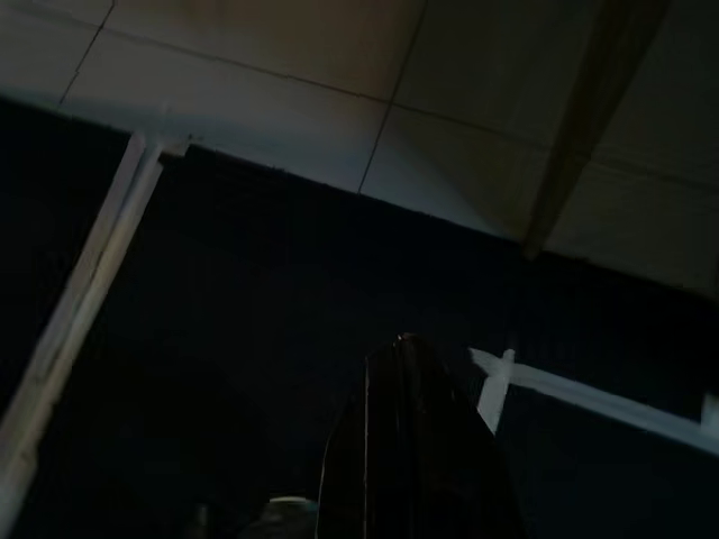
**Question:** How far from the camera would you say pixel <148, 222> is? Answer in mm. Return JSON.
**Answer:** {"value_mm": 703}

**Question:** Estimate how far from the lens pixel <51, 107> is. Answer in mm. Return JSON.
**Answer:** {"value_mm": 786}

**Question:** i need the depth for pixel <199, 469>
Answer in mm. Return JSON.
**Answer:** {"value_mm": 593}

